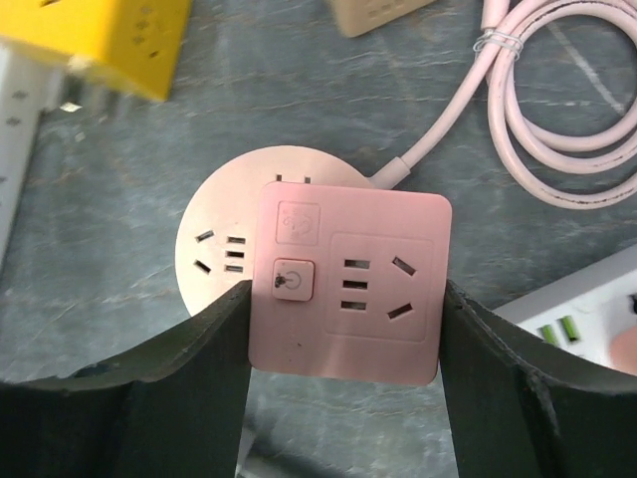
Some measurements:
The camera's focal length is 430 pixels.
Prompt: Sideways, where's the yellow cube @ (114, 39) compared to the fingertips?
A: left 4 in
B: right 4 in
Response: A

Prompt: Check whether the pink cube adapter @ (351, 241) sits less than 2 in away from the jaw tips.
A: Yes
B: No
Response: A

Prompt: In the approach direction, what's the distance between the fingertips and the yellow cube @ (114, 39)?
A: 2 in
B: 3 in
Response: B

